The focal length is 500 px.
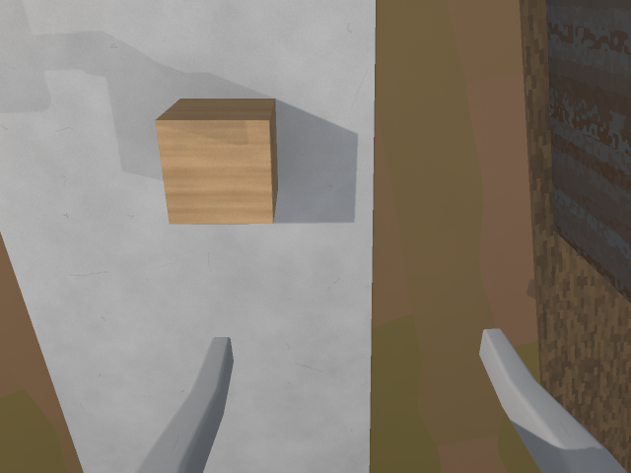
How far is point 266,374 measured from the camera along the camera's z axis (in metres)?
0.357

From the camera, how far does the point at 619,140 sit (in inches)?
32.52

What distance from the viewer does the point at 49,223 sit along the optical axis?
0.991ft

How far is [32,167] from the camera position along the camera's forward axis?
0.941 ft

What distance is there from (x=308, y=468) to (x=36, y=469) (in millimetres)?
213

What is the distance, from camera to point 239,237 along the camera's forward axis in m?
0.309

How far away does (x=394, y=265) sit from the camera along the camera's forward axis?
0.321 meters

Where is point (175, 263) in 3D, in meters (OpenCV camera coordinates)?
(-0.088, 0.017, 0.316)

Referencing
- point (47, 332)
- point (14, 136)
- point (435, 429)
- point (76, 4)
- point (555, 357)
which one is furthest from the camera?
point (555, 357)

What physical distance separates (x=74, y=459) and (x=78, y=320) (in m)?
0.134

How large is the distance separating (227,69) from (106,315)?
18.0 centimetres

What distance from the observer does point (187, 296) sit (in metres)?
0.327

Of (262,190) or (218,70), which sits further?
(218,70)

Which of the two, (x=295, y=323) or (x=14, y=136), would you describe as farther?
(x=295, y=323)

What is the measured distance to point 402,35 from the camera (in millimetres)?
261

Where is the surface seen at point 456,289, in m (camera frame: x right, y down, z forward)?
(0.093, 0.035, 0.330)

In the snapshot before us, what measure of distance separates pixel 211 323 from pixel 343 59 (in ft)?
0.616
